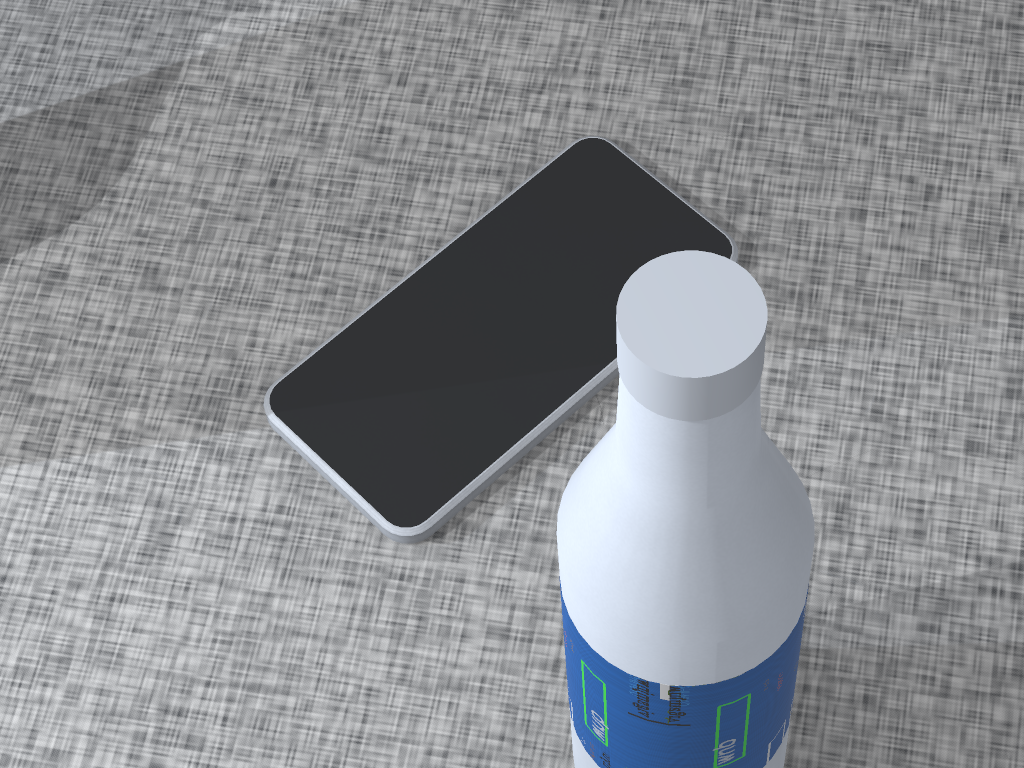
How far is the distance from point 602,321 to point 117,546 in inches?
6.47

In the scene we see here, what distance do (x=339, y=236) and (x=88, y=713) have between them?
0.585ft

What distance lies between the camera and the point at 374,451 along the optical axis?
2.307 ft

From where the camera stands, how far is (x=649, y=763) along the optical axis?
0.59 meters

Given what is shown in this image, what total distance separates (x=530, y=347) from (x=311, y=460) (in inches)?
3.01

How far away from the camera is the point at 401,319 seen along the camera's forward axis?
727 millimetres

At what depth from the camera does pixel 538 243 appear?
739 mm

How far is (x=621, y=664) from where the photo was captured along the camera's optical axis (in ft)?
1.78

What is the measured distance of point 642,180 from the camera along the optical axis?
750 mm

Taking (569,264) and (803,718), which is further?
(569,264)

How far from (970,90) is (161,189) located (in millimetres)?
271

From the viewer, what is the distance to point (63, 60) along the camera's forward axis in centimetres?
79.8

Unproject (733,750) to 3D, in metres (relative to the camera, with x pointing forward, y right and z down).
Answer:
(0.585, 0.056, 0.093)

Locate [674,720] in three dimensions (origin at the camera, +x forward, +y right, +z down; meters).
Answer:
(0.562, 0.039, 0.082)

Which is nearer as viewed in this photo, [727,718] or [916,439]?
[727,718]

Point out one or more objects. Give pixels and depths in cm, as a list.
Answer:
- bottle (685, 538): 50.3 cm

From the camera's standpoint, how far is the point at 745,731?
0.58 metres

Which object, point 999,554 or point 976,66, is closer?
point 999,554
